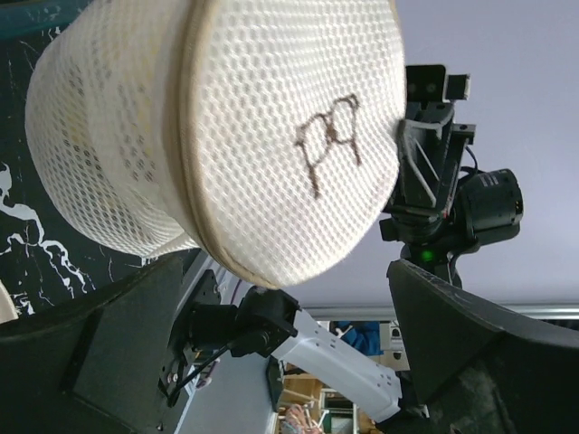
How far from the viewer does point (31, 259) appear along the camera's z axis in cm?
27.3

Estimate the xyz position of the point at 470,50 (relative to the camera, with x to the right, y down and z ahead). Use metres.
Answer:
(0.291, -0.275, 0.565)

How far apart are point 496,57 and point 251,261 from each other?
614mm

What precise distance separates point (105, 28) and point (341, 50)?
0.324 ft

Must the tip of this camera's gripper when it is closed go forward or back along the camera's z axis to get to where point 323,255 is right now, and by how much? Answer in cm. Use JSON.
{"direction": "forward", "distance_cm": 3.2}

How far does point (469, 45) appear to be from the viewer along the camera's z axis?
562 mm

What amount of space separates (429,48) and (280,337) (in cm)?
50.8

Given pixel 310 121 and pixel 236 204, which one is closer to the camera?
pixel 236 204

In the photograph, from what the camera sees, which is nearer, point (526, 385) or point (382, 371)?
point (526, 385)

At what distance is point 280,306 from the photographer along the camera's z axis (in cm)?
47.1

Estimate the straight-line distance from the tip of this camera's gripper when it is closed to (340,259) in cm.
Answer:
5.4

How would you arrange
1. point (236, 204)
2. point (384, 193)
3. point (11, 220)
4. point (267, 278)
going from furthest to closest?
point (11, 220), point (384, 193), point (267, 278), point (236, 204)

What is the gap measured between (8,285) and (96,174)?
0.167 meters

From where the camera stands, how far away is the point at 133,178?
0.142 metres

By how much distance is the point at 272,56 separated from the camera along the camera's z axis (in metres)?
0.131

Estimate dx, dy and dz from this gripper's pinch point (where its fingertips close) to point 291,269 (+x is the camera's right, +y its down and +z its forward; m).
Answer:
(0.002, 0.004, 0.015)

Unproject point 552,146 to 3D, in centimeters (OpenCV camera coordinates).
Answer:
(46.3, -13.2, 61.8)

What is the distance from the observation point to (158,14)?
0.388ft

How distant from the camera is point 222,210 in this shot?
129mm

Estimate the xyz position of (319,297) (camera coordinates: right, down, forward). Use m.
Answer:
(0.070, 0.186, 0.855)

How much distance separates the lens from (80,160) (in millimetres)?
157

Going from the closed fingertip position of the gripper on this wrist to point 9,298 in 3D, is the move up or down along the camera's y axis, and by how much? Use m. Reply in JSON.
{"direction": "down", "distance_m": 0.032}

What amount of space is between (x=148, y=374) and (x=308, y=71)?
0.425ft

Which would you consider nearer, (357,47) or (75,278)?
(357,47)

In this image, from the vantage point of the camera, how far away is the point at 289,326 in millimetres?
453

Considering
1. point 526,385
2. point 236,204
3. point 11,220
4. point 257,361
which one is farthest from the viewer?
point 257,361

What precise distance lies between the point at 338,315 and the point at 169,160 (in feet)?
2.537
